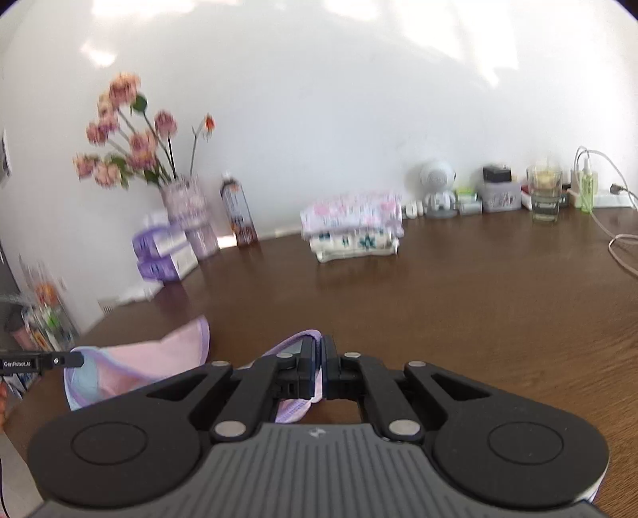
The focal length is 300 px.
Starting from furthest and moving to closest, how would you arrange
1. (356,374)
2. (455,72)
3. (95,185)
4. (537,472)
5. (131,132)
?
1. (95,185)
2. (131,132)
3. (455,72)
4. (356,374)
5. (537,472)

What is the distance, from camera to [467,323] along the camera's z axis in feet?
1.036

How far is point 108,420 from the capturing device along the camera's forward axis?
48 millimetres

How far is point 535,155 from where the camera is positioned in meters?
0.584

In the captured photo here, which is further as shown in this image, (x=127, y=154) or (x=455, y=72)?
(x=127, y=154)

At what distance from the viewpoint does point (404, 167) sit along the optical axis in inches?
27.49

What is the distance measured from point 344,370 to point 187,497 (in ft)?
0.239

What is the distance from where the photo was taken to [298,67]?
632 millimetres

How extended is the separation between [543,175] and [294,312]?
591 mm

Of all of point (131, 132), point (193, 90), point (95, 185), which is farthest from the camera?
point (95, 185)

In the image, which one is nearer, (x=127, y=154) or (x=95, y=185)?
(x=127, y=154)

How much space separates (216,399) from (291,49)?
0.810m

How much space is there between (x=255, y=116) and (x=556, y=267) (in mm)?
766

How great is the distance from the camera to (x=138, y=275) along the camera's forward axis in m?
1.089

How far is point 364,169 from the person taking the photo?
2.377 feet

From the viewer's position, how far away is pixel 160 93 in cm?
72.3

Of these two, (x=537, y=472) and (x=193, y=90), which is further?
(x=193, y=90)

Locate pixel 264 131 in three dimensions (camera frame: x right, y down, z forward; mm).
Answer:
(-148, -371, 730)

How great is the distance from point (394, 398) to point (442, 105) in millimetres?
745

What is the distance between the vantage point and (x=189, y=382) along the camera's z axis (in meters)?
0.077

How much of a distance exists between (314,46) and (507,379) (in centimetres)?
78.8

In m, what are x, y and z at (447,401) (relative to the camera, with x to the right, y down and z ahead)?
(0.032, 0.033, 0.064)

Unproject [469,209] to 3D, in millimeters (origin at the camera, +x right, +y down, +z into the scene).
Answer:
(354, -142, 630)
